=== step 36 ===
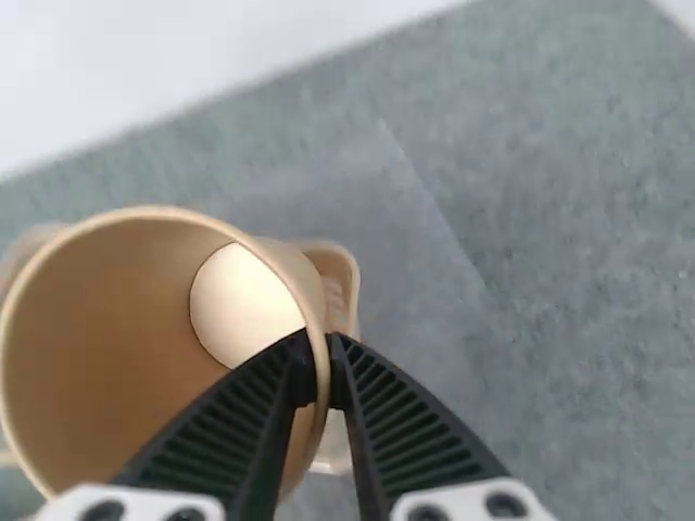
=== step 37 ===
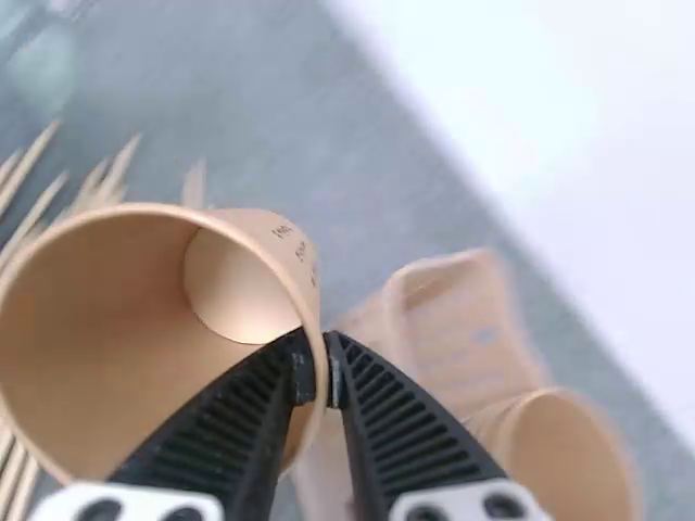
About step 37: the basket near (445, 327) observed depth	0.29 m
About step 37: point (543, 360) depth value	0.48 m
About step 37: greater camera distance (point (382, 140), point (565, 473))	point (382, 140)
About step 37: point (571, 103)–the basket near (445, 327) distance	0.25 m
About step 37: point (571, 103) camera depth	0.42 m
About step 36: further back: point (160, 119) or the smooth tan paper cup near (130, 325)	point (160, 119)
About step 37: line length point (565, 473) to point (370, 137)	0.34 m
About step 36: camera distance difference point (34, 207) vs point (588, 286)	0.06 m
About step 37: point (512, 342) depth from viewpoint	0.25 m
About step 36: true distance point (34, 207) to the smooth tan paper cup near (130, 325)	0.33 m
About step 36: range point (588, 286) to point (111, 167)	0.40 m
